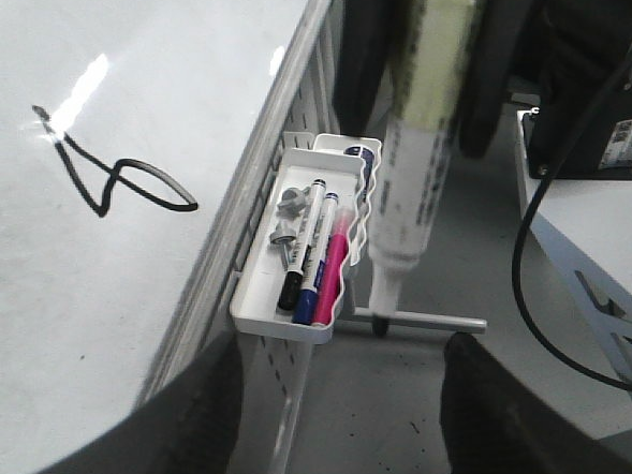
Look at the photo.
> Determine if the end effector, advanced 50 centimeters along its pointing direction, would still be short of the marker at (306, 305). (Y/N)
N
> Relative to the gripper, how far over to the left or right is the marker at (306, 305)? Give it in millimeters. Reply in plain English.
Relative to the jaws, the side-to-side position of the marker at (306, 305) is 27 millimeters left.
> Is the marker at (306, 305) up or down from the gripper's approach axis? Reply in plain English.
In the gripper frame, the vertical direction toward the marker at (306, 305) is down.
